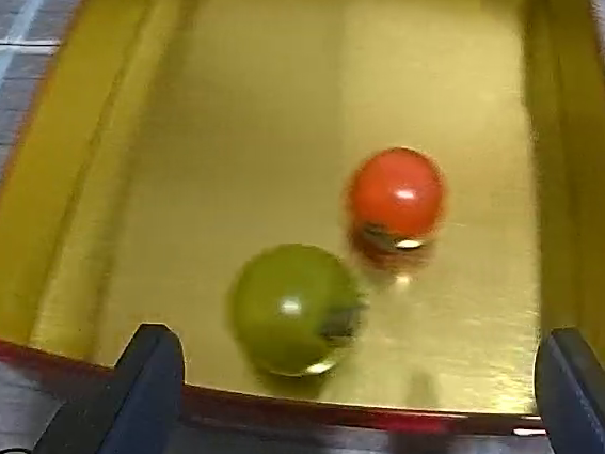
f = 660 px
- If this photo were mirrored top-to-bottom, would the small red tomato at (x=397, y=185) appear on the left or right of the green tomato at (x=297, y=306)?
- right
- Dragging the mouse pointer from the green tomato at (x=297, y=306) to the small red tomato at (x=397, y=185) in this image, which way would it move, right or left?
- right
